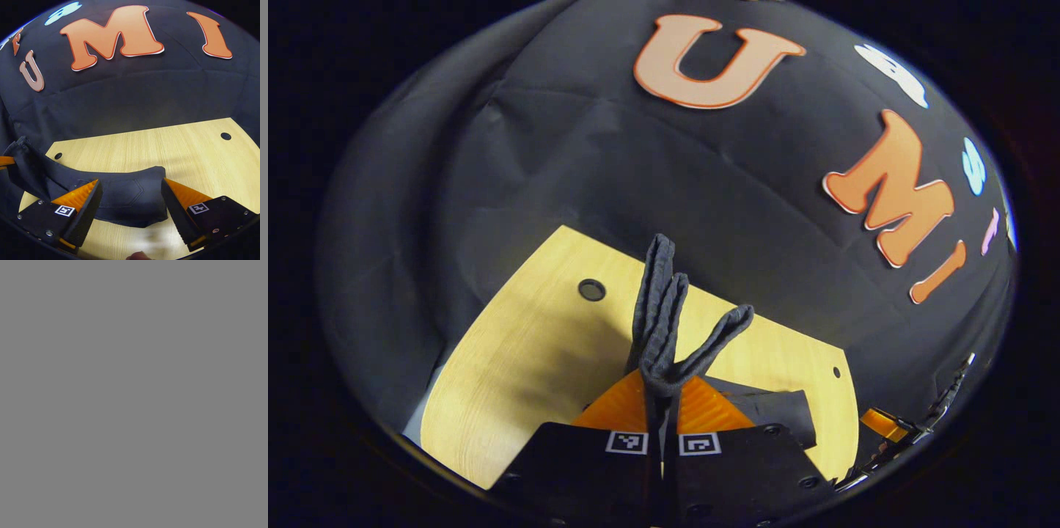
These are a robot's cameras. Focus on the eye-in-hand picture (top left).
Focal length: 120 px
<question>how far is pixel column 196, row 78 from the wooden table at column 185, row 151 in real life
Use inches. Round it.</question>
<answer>13 in</answer>
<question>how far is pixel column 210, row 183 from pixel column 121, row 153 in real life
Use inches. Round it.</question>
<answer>14 in</answer>
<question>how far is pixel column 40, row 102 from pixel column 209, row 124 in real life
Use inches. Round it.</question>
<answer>37 in</answer>
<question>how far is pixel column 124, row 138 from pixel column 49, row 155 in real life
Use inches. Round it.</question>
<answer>19 in</answer>
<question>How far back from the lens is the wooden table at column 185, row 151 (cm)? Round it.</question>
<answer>39 cm</answer>
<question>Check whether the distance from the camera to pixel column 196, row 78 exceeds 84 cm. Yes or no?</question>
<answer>no</answer>
